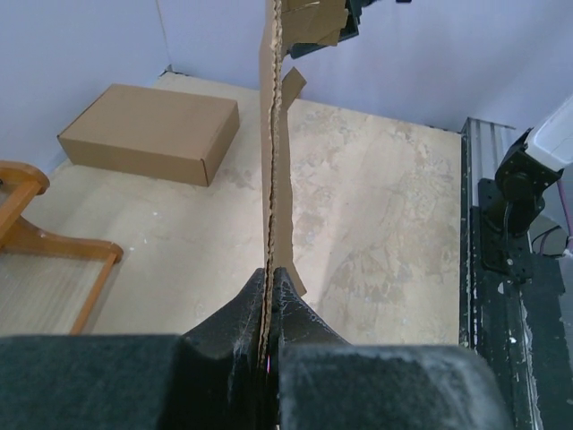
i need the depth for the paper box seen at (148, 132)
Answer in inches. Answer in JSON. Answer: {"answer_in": 23.6}
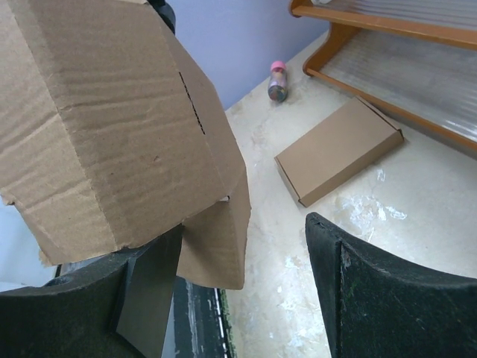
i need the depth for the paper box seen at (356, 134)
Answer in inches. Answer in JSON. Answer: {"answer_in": 20.3}
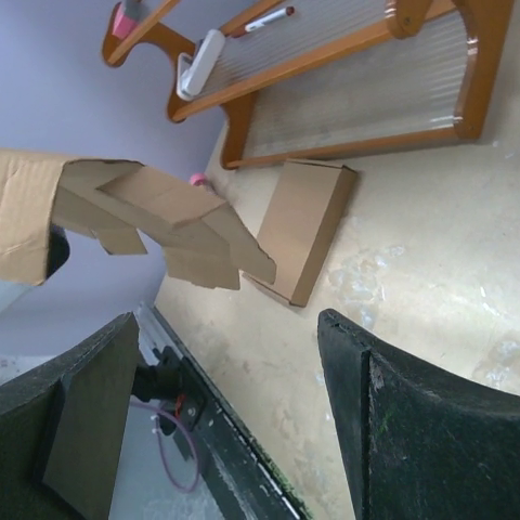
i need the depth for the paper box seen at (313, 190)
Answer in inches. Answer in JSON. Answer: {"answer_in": 23.9}
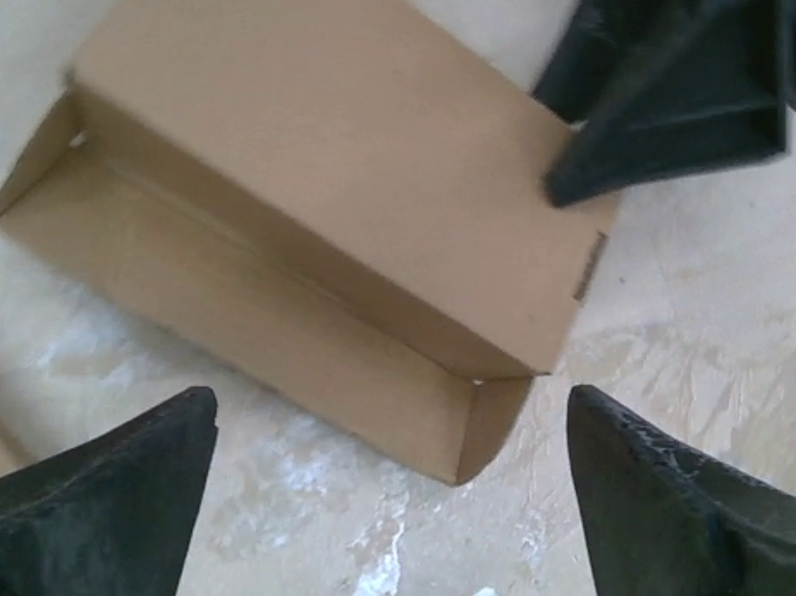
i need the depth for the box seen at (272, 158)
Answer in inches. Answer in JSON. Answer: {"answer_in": 8.0}
